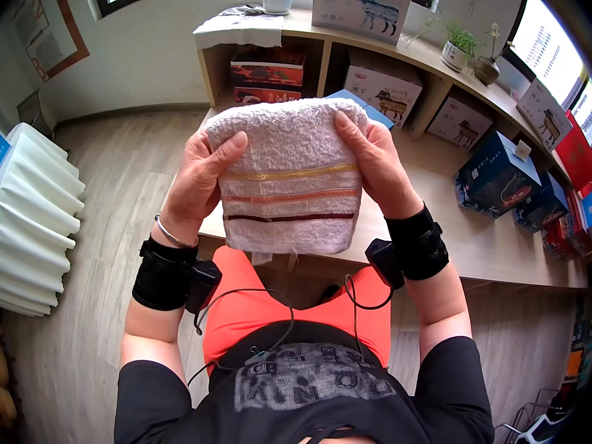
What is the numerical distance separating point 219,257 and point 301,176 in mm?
485

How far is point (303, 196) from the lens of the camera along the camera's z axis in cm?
24.8

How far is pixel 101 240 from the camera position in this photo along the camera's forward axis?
3.416 ft

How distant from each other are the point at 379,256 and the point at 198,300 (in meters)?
0.23

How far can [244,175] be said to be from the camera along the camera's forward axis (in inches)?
8.51

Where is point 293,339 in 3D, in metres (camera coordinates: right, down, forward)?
(-0.002, 0.219, 0.385)

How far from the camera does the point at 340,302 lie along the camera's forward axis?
56.6 cm

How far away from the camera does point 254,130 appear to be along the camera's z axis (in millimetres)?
194

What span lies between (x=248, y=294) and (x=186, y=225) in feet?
1.13

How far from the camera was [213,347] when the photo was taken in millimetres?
425

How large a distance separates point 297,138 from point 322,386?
0.901 ft

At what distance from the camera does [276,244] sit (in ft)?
0.89

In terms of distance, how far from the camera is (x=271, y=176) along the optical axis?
22.3 centimetres

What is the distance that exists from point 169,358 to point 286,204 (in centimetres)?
25.0

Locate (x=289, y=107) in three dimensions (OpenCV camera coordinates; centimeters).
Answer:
(-0.4, -11.0, 19.8)

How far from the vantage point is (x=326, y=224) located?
260mm

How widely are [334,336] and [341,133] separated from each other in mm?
390

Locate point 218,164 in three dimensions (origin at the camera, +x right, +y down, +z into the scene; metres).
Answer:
(-0.069, -0.052, 0.192)
